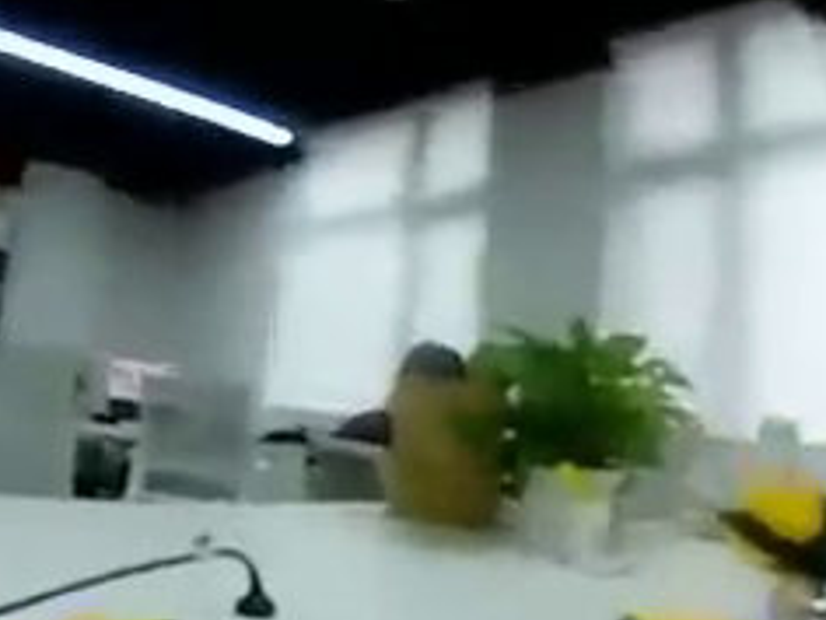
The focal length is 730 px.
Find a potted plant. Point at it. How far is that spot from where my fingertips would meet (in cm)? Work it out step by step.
Where the fingertips would meet: at (386, 584), depth ≈ 12.4 cm
Potted plant: at (589, 415), depth ≈ 108.8 cm
Forward = object depth - fingertip depth = 108.8 - 12.4 = 96.4 cm
Right of the fingertips ≈ 29.4 cm
Down from the fingertips ≈ 12.2 cm
Straight-line distance = √(forward² + right² + down²) = √(96.4² + 29.4² + 12.2²) = 101.5 cm
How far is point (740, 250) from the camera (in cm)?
262.0
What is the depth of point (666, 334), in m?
2.815
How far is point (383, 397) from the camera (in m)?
3.935
